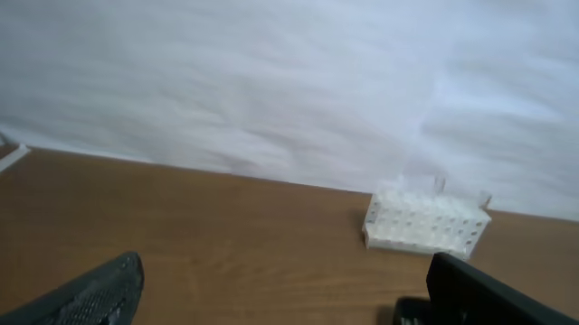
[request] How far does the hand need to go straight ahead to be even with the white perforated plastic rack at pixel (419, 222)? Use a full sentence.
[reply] The forward distance from the fingertips along the gripper's axis to the white perforated plastic rack is 315 mm.
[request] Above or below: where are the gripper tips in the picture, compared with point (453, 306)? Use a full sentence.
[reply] The gripper tips appear above point (453, 306) in the picture.
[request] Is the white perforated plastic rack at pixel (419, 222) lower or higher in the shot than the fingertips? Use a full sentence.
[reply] In the shot, the white perforated plastic rack at pixel (419, 222) appears higher than the fingertips.
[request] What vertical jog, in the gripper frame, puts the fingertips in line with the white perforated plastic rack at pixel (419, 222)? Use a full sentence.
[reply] For the arm to point straight at the white perforated plastic rack at pixel (419, 222), its up/down shift in the gripper's frame is 220 mm down.
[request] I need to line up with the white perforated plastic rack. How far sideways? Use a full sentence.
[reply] Measured left/right from the fingertips, the white perforated plastic rack sits 210 mm to the right.
